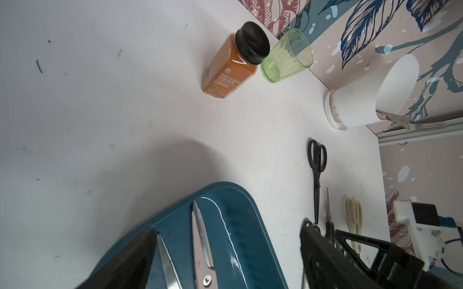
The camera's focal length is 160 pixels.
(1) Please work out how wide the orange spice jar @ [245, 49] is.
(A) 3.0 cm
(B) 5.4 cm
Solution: (B)
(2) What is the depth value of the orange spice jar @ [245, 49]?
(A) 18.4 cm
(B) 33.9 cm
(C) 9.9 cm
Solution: (A)
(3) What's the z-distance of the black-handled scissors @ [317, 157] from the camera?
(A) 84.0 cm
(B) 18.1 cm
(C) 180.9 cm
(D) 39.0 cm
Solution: (D)
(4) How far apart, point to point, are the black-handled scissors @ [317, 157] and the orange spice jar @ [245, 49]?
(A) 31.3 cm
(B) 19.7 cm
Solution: (A)
